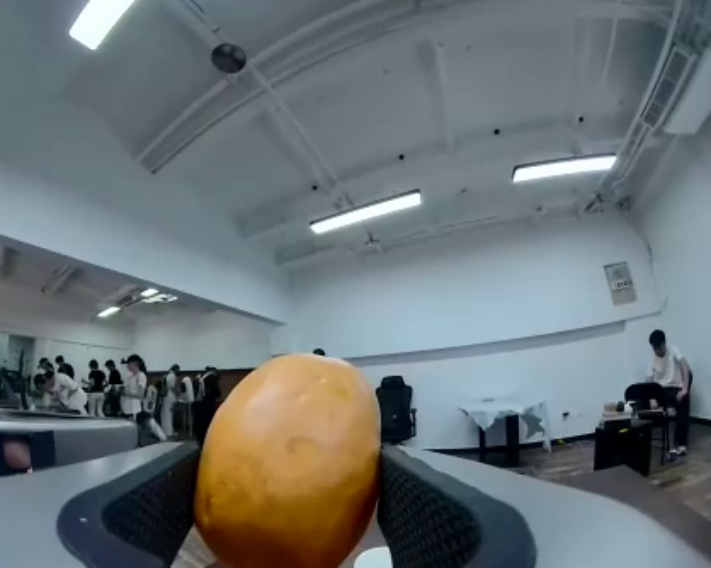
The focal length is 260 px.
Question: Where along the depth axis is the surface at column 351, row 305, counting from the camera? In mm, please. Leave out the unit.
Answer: 4312

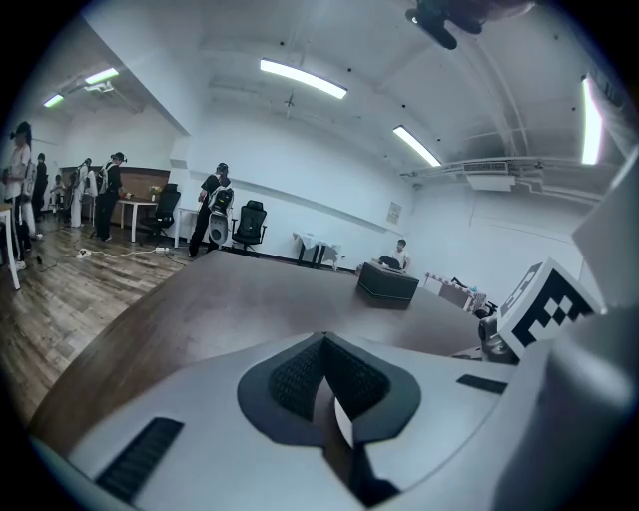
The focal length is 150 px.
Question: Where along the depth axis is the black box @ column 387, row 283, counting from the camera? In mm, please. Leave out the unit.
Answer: 542

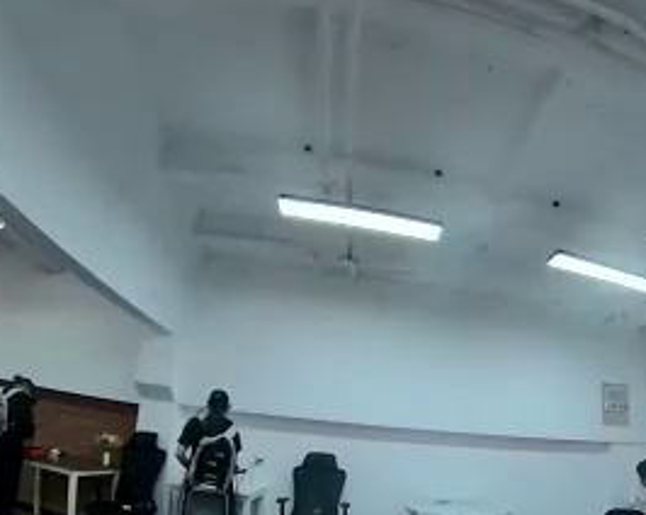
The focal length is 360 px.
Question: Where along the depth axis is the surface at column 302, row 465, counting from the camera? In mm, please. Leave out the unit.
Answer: 3421

